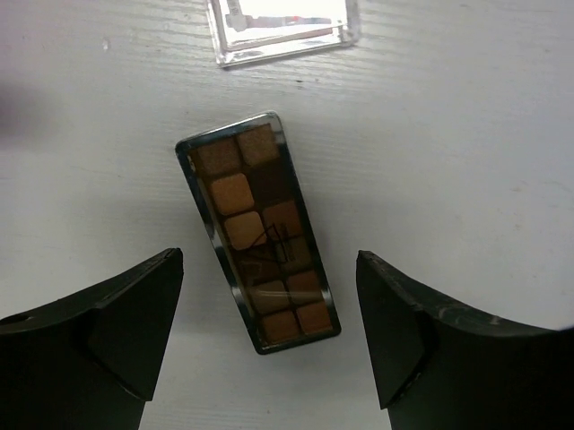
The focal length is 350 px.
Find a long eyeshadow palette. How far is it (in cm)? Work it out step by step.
Pixel: (238, 166)
Endpoints: (215, 251), (309, 221)
Size in the image = √((309 − 215)² + (251 − 221)²) = 99 px
Real size ≈ 5.3 cm
Distance = focal length × real size ÷ size in the image = 350 × 5.3 ÷ 99 = 18.7 cm
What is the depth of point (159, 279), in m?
0.123
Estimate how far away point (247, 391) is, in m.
0.229
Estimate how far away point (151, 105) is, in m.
0.169
